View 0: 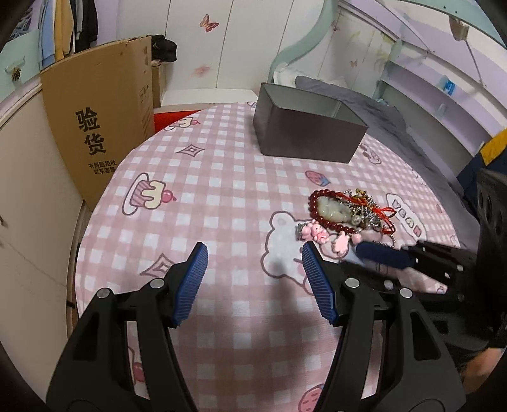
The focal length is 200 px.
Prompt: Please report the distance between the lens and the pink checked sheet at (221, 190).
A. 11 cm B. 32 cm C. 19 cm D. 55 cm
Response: C

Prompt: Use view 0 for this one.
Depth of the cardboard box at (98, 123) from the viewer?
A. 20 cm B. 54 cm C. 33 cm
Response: B

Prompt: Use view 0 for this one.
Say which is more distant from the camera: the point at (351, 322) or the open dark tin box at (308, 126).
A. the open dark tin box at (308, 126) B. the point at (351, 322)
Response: A

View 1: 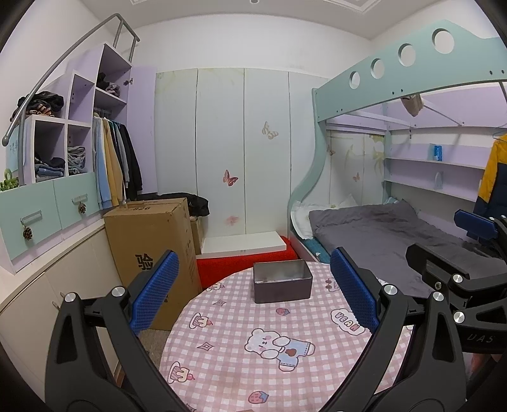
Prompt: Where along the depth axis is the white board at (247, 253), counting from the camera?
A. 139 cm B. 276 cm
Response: A

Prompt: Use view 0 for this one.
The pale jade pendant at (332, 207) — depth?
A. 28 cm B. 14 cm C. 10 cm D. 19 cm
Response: D

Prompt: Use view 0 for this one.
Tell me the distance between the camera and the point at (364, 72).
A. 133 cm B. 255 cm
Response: A

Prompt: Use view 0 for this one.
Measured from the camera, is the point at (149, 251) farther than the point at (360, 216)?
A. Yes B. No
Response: B

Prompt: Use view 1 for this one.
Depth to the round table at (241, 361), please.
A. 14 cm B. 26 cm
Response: B

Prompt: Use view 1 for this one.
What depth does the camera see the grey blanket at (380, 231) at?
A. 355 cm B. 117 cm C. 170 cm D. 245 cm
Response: B

